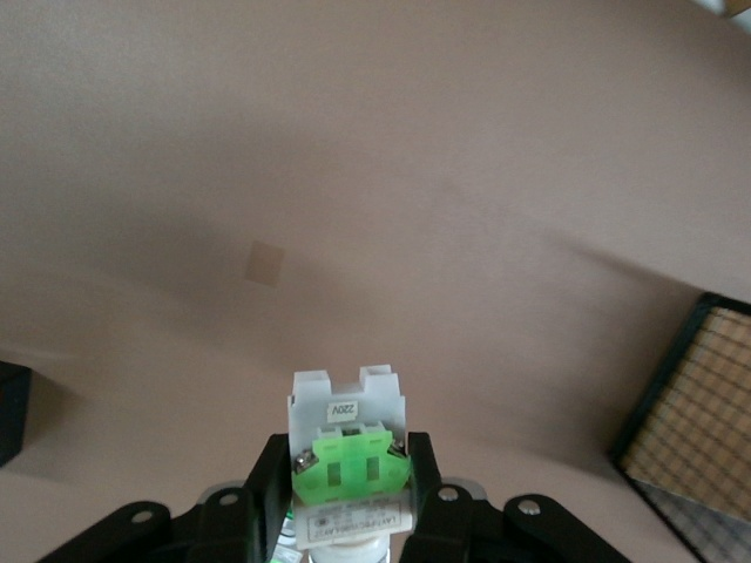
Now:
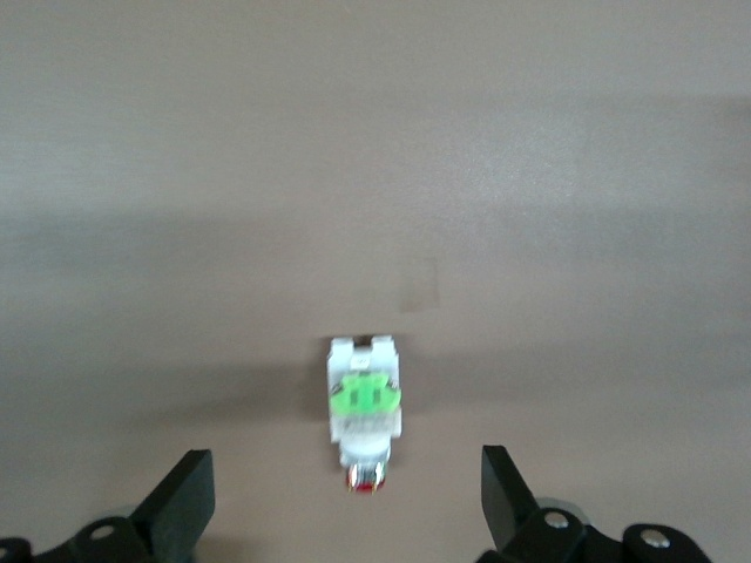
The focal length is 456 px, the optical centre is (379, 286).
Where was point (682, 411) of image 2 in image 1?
[435, 444]
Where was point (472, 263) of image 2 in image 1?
[310, 264]
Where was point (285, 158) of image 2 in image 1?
[201, 133]
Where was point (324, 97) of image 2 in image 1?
[244, 102]
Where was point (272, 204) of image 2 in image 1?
[180, 161]
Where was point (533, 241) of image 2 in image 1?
[362, 268]
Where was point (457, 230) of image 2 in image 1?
[307, 236]
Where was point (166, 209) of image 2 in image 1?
[103, 133]
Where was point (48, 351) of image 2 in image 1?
out of view
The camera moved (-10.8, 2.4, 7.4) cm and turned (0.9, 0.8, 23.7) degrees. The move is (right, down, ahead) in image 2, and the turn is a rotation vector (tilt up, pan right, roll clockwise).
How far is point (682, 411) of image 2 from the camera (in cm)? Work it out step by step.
In image 1: (435, 444)
Lens distortion: small
With the camera's turn undone = (435, 444) rotated by (-0.9, -0.8, -23.7) degrees = (489, 417)
Parallax in x = 489 - 682 = -193 px
Pixels from centre = 489 - 379 = 110 px
Depth = (focal length · move right - pixels from centre · move ahead) / parallax = (456 · (-10.8) - 110 · 7.4) / (-193) = (-4924.8 - 814) / (-193) = -5738.8 / (-193) = 29.7 cm
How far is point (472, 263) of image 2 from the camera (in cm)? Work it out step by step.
In image 1: (310, 264)
Lens distortion: small
With the camera's turn undone = (310, 264) rotated by (-0.9, -0.8, -23.7) degrees = (302, 302)
Parallax in x = 302 - 472 = -170 px
Pixels from centre = 302 - 379 = -77 px
Depth = (focal length · move right - pixels from centre · move ahead) / parallax = (456 · (-10.8) - (-77) · 7.4) / (-170) = (-4924.8 - (-569.8)) / (-170) = -4355 / (-170) = 25.6 cm
